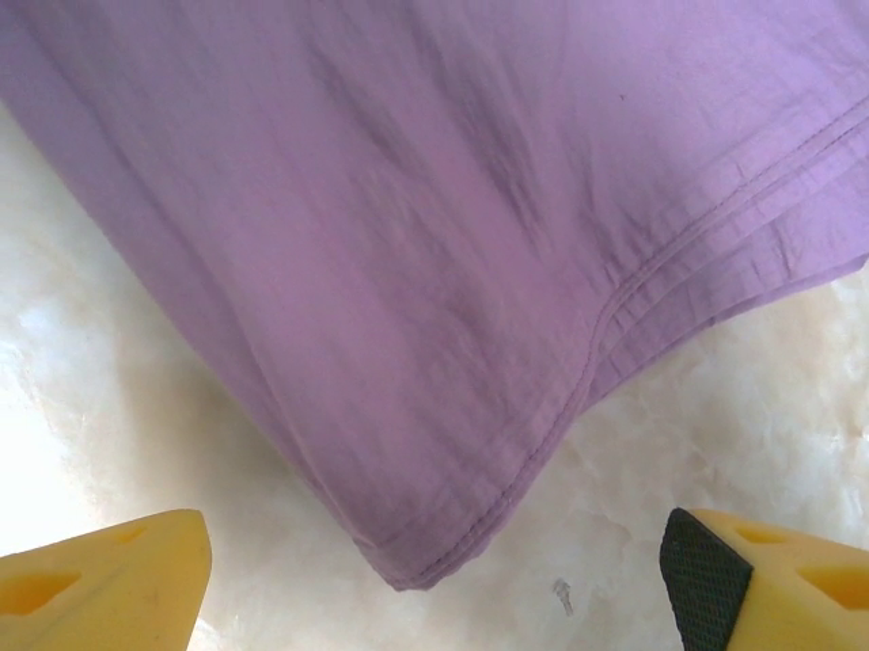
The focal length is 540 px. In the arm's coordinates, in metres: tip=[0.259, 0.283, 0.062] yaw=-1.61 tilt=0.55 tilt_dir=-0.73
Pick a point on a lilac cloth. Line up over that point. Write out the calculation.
Lilac cloth: at (424, 220)
Spot straight below the gripper: (371, 463)
Error right in the picture: about 0.017 m
Error up in the picture: about 0.064 m
Picture right, in the arm's axes = (cos(yaw), sin(yaw)) = (cos(-1.61), sin(-1.61)) = (-0.039, -0.999)
Picture up, in the arm's axes = (-sin(yaw), cos(yaw)) = (0.999, -0.039)
Move = error right * picture right + error up * picture up = 0.017 * (-0.039, -0.999) + 0.064 * (0.999, -0.039) = (0.063, -0.019) m
Target = tip + move = (0.259, 0.283) + (0.063, -0.019) = (0.322, 0.264) m
Distance to move = sqrt(0.063^2 + (-0.019)^2) = 0.066 m
Lined up already (within 0.02 m)? 0.066 >= 0.02, so no
